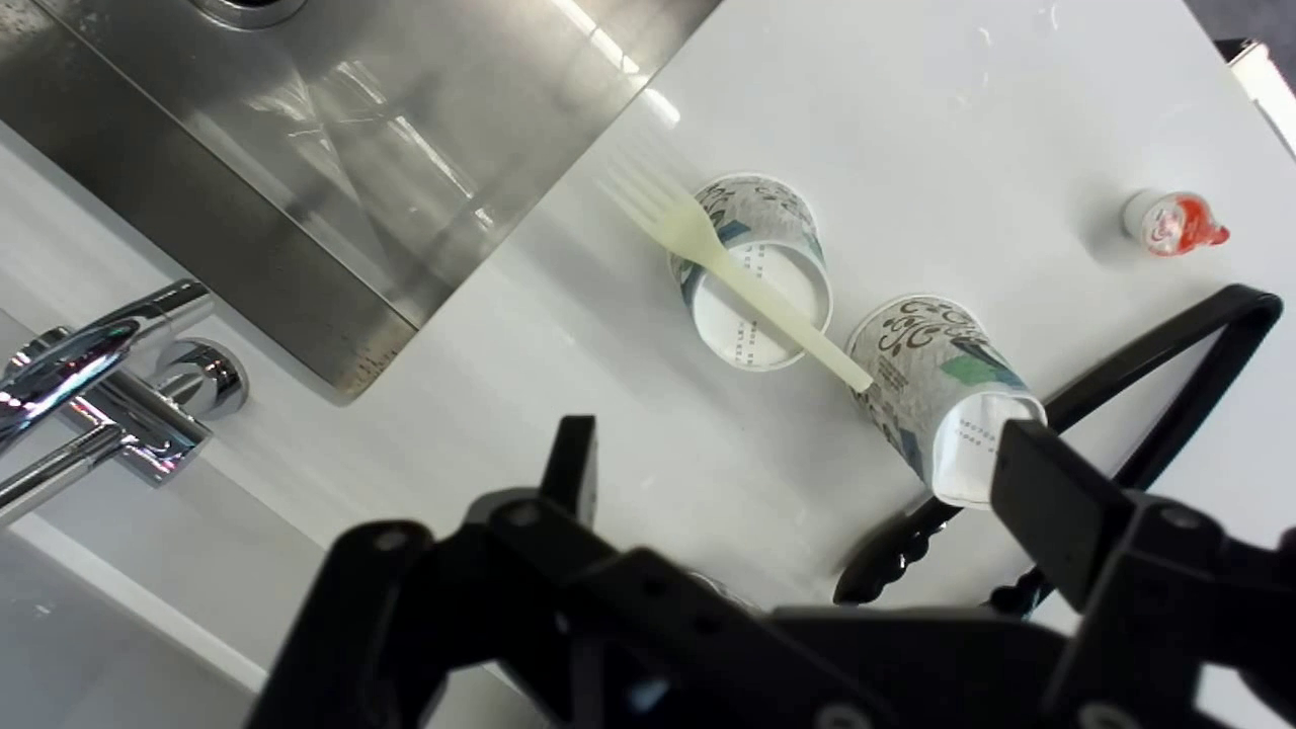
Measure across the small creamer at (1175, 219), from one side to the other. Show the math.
Actual size ≈ 3.3 cm
Edge pixels: (1175, 192), (1175, 256)
Size in the image = 256 − 192 = 64 px
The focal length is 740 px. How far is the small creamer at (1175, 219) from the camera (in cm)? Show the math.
Distance from the camera = focal length × actual size / size in the image = 740 × 3.3 / 64 = 38.2 cm
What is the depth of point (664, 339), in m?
0.450
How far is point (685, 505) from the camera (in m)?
0.491
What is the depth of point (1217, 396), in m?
0.429
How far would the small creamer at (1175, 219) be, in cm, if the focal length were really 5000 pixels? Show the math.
Distance from the camera = focal length × actual size / size in the image = 5000 × 3.3 / 64 = 257.8 cm
